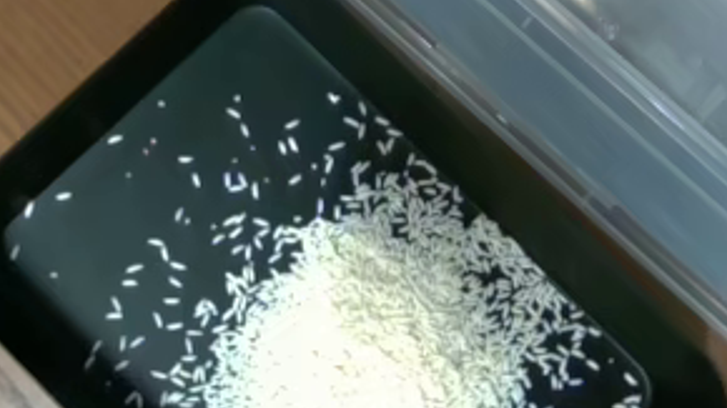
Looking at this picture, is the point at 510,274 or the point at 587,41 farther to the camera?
the point at 510,274

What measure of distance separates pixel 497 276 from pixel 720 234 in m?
0.09

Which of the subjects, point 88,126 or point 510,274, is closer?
point 88,126

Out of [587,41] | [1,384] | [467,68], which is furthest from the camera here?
[467,68]

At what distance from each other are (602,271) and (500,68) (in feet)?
0.33

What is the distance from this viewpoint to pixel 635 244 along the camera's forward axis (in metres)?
0.36

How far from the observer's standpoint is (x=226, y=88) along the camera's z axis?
349 mm

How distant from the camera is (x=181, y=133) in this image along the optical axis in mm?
343

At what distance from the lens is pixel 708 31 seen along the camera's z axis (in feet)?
1.27

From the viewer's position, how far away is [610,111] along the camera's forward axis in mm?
293

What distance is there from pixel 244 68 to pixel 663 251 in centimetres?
19.4

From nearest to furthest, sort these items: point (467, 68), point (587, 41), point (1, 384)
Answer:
point (587, 41) < point (1, 384) < point (467, 68)

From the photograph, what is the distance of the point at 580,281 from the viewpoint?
0.36m

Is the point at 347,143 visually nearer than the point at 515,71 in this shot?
No

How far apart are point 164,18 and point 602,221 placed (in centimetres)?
20.6

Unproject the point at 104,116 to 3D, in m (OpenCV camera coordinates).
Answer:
(-0.110, -0.037, 0.335)

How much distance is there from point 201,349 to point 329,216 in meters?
0.08

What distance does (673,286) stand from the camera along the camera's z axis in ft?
1.19

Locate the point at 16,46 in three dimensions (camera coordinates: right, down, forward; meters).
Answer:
(-0.151, -0.069, 0.338)

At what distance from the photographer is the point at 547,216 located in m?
0.36

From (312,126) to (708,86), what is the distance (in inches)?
7.09

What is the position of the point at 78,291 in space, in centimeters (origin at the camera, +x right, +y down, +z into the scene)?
(-11.8, 3.6, 32.6)

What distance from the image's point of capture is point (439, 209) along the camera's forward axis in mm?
357
